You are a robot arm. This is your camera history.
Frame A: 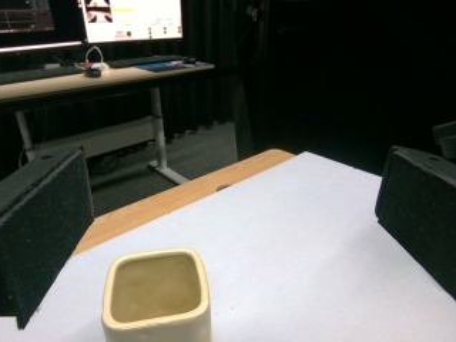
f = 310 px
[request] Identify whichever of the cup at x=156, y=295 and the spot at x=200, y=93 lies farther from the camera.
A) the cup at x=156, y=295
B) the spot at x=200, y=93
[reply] B) the spot at x=200, y=93
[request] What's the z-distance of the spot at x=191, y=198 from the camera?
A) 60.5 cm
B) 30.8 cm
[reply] A) 60.5 cm
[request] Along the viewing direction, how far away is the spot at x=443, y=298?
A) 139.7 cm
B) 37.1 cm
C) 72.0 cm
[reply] B) 37.1 cm
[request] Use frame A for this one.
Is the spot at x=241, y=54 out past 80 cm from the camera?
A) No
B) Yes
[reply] B) Yes
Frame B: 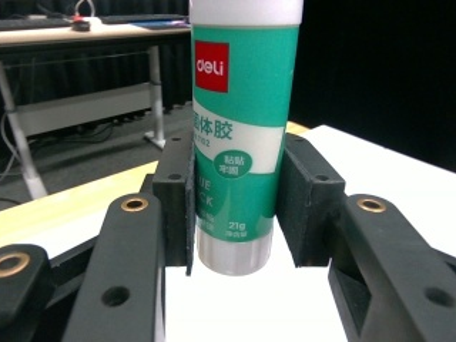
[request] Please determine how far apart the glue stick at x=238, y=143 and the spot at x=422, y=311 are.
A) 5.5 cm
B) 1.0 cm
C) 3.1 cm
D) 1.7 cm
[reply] A) 5.5 cm
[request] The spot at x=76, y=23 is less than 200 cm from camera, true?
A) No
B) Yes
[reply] B) Yes
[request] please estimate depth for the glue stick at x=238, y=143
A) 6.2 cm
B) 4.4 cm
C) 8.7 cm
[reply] C) 8.7 cm
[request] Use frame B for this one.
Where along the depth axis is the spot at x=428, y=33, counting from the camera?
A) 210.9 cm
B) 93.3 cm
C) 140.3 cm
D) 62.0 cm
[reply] B) 93.3 cm
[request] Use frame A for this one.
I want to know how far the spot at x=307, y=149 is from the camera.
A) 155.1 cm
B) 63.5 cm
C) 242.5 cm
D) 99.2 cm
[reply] A) 155.1 cm
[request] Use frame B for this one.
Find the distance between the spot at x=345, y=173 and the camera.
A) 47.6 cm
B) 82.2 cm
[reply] A) 47.6 cm
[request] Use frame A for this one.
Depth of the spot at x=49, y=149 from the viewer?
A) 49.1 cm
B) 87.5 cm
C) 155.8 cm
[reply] C) 155.8 cm
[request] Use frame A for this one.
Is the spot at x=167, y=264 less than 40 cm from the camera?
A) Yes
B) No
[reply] A) Yes
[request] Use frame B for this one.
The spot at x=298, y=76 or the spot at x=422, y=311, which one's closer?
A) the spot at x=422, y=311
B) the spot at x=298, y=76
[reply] A) the spot at x=422, y=311
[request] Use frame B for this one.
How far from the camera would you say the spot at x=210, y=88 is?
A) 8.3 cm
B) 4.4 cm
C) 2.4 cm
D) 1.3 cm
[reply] A) 8.3 cm
